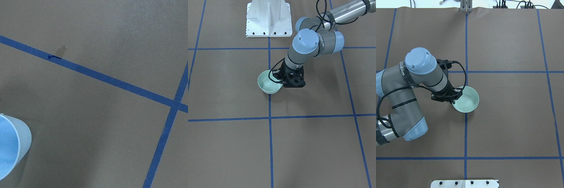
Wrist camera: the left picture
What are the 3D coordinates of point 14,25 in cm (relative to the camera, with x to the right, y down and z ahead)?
(-11.5, -9.9, 35.5)

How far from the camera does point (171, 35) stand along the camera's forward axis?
0.35 metres

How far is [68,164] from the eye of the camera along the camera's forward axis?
0.34 m

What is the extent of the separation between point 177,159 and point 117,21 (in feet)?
0.69

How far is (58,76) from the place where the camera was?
0.35m

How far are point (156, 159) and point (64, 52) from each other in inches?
7.72

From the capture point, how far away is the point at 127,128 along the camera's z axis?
0.34 metres

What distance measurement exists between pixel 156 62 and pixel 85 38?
0.11m

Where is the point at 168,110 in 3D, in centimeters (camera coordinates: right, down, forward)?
(10.2, 2.3, 34.1)

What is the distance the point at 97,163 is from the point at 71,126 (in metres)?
0.06

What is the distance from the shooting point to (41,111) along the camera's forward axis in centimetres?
34.7

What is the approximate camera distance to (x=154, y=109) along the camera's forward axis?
0.34m

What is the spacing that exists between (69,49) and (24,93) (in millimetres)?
89

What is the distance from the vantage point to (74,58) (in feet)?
1.15

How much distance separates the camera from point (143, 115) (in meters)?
0.34

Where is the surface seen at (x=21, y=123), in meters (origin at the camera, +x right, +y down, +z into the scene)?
(-0.094, 0.038, 0.322)

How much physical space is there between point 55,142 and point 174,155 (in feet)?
0.54

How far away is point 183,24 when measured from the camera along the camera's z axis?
0.35 metres
